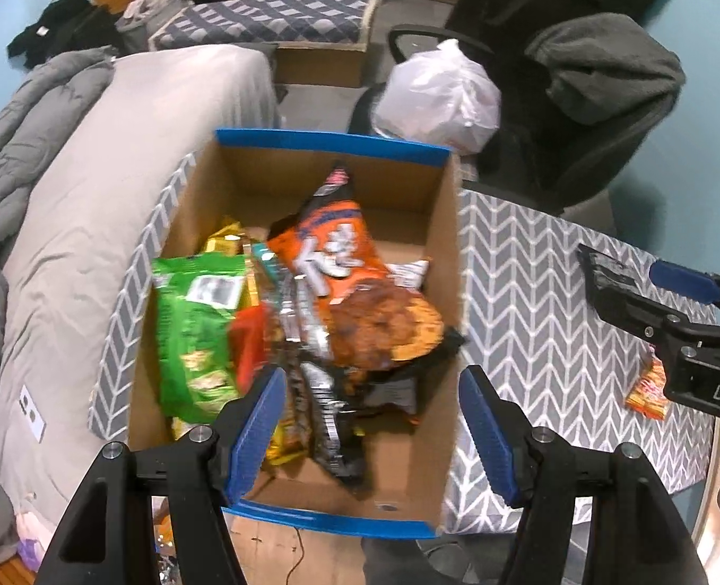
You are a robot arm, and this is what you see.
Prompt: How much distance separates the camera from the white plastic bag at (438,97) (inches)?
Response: 20.6 in

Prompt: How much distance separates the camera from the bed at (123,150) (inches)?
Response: 26.7 in

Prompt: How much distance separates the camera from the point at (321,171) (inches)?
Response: 11.9 in

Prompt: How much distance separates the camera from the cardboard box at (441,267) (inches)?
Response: 10.5 in

